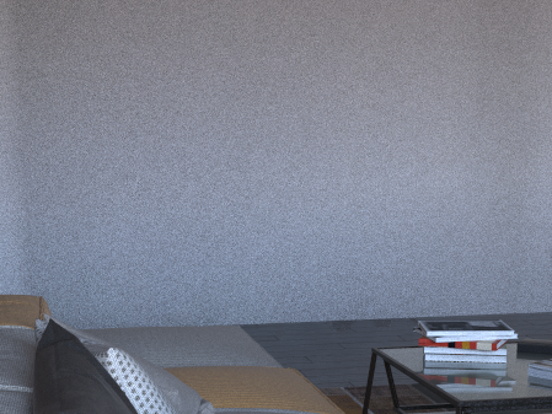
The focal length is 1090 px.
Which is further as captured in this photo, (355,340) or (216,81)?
(216,81)

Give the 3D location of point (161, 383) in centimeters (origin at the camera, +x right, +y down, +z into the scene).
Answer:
(-25, 39, 237)

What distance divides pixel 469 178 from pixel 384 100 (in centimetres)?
71

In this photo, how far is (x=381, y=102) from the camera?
6.54m

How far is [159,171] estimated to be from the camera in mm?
6289

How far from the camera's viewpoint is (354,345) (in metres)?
5.77

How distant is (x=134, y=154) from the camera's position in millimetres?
6253

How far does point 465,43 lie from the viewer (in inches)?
261

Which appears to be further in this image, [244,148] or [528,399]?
[244,148]

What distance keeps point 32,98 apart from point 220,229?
4.28 ft

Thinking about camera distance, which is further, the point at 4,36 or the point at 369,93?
the point at 369,93

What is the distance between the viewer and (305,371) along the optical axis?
16.9 feet

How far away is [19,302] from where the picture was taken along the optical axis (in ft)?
10.3

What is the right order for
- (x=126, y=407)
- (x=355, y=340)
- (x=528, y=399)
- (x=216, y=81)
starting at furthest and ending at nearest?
(x=216, y=81)
(x=355, y=340)
(x=528, y=399)
(x=126, y=407)

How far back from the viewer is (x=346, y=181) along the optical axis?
21.4 ft

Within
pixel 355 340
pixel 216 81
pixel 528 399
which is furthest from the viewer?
pixel 216 81

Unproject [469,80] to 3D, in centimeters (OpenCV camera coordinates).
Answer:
(113, -73, 664)

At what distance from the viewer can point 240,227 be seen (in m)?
6.41

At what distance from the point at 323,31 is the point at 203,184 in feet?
3.67

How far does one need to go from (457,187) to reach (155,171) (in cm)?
182

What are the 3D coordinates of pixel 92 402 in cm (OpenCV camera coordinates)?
(-29, 31, 172)

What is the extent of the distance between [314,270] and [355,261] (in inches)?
10.2

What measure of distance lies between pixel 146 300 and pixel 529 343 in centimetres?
318
